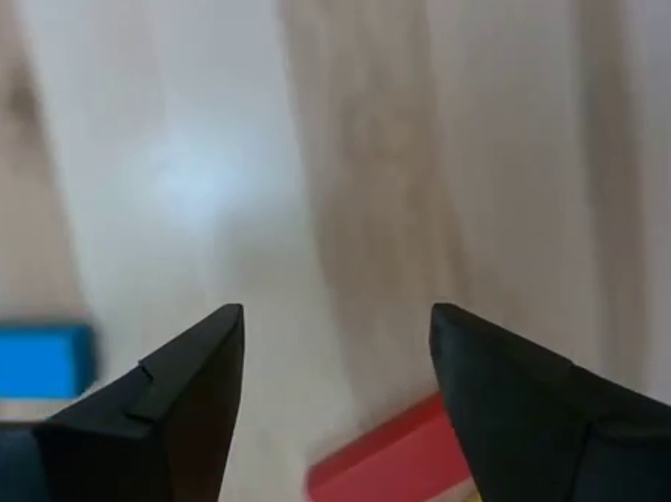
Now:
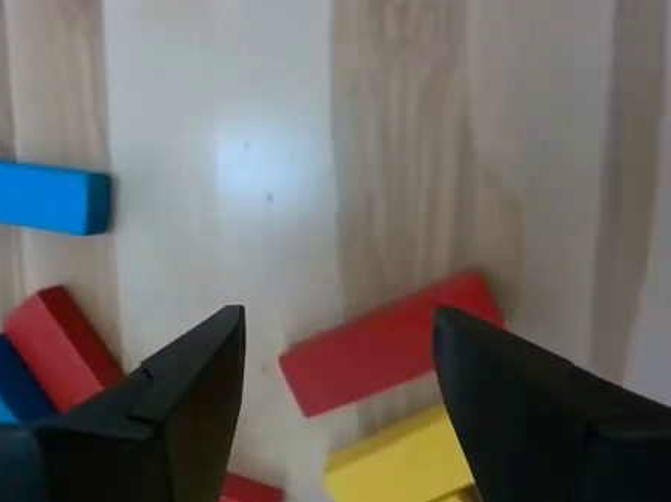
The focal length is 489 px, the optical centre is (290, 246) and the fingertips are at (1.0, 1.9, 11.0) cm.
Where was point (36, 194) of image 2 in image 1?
[14, 363]
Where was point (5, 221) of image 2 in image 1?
out of view
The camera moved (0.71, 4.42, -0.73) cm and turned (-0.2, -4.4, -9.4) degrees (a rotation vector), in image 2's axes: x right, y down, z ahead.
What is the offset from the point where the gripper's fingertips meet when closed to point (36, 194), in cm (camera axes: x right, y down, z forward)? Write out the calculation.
Same point in image 1: (14, 363)
Lens distortion: small
Without the rotation = (14, 363) rotated by (0.2, 4.4, 9.4) degrees = (47, 315)
Shift in y = 315 - 194 = 121 px
Pixels from centre = 315 - 246 = 69 px
Depth = (focal length × move down - pixels from centre × move ahead) / shift = (489 × 4.42 - 69 × (-0.73)) / 121 = (2161.38 - (-50.37)) / 121 = 2211.75 / 121 = 18.3 cm
Right of the camera = (x - centre x) × depth / focal length = (36 - 290) × 18.3 / 489 = -9.5 cm
Down from the camera = (y - centre y) × depth / focal length = (194 - 246) × 18.3 / 489 = -1.9 cm
Offset = (right, down, depth) - fingertips = (-9.5, -1.9, 18.3) - (1.0, 1.9, 11.0) = (-10.5, -3.8, 7.3) cm
Would closing now pinch that exact spot? no
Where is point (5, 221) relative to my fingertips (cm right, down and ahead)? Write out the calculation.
Same point in image 1: out of view, so can't triangulate
Estimated depth ≈ 18.5 cm
Right of the camera = (x - centre x) × depth / focal length = (5 - 290) × 18.5 / 489 = -10.8 cm
Down from the camera = (y - centre y) × depth / focal length = (221 - 246) × 18.5 / 489 = -0.9 cm
Offset = (right, down, depth) - fingertips = (-10.8, -0.9, 18.5) - (1.0, 1.9, 11.0) = (-11.8, -2.8, 7.5) cm
Would closing now pinch that exact spot? no
